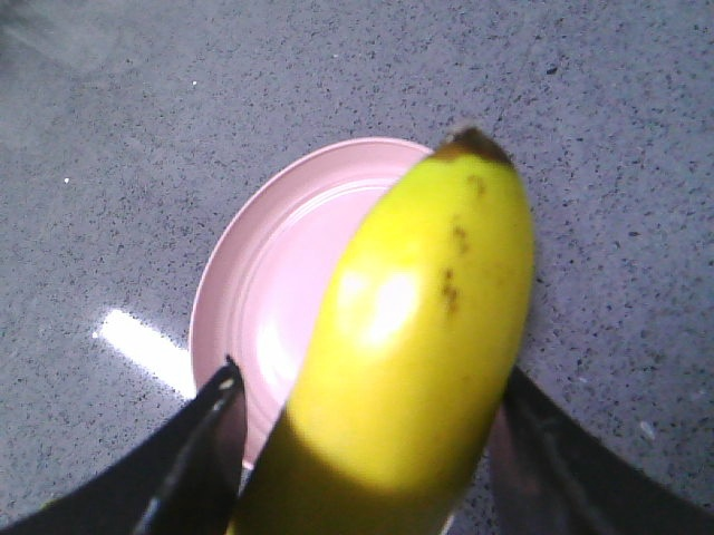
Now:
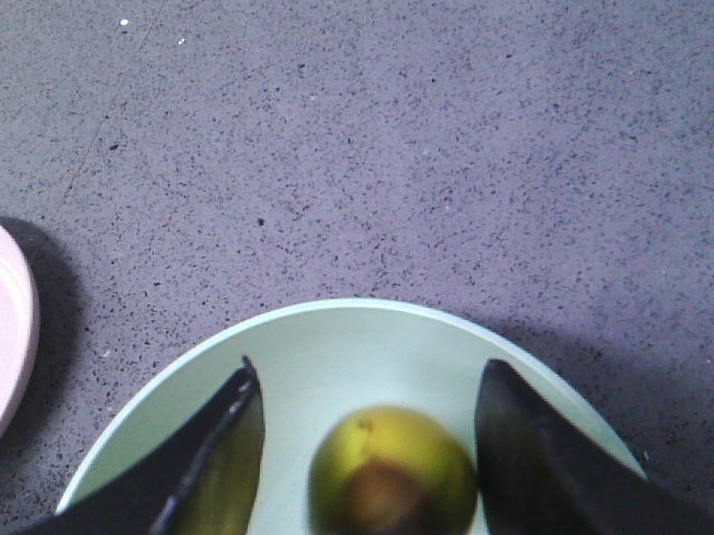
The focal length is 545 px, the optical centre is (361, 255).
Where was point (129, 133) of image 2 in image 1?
[571, 53]
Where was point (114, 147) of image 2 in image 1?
[552, 71]
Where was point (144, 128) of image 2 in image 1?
[591, 46]
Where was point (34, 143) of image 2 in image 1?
[450, 72]
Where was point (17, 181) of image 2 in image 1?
[435, 114]
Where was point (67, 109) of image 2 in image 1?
[487, 33]
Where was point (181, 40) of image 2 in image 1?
out of view
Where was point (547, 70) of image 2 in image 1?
out of view
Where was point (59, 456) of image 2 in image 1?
hidden
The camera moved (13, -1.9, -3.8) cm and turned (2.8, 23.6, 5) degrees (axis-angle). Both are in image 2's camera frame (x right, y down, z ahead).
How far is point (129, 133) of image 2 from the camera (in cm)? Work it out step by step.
Same point in image 1: (571, 53)
Lens distortion: small
With the camera's turn undone = (571, 53) rotated by (-2.8, -23.6, -5) degrees = (320, 87)
Disparity in x = 320 - 129 = 191 px
Pixels from centre = 320 - 361 = -41 px
Depth = (focal length * move right - pixels from centre * move ahead) / disparity = (545 * 13 - (-41) * (-3.8)) / 191 = (7085 - 155.8) / 191 = 6929.2 / 191 = 36.3 cm
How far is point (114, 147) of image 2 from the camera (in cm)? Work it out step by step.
Same point in image 1: (552, 71)
Lens distortion: small
With the camera's turn undone = (552, 71) rotated by (-2.8, -23.6, -5) degrees = (305, 103)
Disparity in x = 305 - 114 = 191 px
Pixels from centre = 305 - 361 = -56 px
Depth = (focal length * move right - pixels from centre * move ahead) / disparity = (545 * 13 - (-56) * (-3.8)) / 191 = (7085 - 212.8) / 191 = 6872.2 / 191 = 36.0 cm
